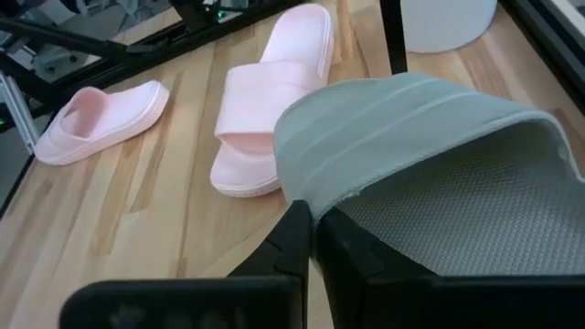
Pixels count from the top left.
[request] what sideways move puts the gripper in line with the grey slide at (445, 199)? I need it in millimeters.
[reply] 67 mm to the right
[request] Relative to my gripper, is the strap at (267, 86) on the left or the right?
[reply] left
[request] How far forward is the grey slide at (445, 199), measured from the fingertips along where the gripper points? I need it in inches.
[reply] 1.5 in
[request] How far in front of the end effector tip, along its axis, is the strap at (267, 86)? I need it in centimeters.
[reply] 19.0 cm
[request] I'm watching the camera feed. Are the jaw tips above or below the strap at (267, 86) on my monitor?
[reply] below
